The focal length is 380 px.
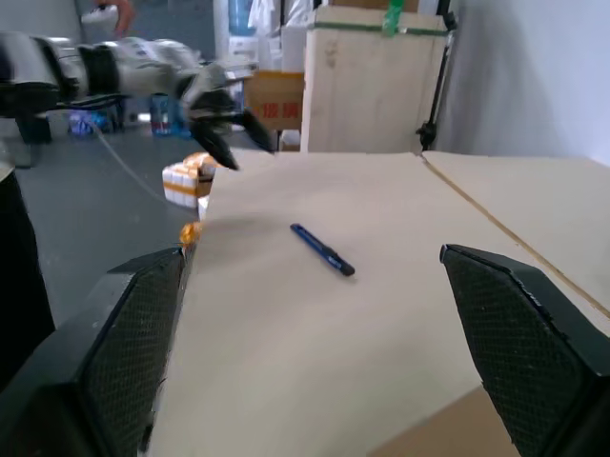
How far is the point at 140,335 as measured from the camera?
0.238 feet

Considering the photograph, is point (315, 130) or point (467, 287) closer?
point (467, 287)

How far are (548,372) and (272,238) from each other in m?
0.392

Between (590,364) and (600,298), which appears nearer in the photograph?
(590,364)

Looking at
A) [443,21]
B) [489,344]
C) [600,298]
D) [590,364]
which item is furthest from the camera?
[443,21]

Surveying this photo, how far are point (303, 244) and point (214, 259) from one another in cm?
10.2

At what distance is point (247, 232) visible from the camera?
1.503 ft

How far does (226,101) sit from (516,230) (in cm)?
40.2

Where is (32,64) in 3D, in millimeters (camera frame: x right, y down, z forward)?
(-231, -143, 325)

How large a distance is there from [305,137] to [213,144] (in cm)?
62.2

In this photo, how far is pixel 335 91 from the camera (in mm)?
1004

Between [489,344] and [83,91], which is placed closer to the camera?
[489,344]

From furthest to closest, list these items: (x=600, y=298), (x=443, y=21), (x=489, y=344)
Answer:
(x=443, y=21)
(x=600, y=298)
(x=489, y=344)

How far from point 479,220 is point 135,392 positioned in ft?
1.688

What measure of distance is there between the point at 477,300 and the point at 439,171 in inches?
25.09

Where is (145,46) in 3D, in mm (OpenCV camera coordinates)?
(-170, -203, 415)

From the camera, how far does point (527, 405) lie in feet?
0.221

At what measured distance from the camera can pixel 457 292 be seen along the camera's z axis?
97 mm

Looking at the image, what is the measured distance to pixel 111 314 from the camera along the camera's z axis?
64 mm

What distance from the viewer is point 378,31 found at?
0.947m

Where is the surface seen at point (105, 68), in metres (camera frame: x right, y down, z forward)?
(-0.199, -0.166, 0.386)

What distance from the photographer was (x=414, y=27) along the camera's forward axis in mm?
952

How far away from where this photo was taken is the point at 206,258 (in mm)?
407
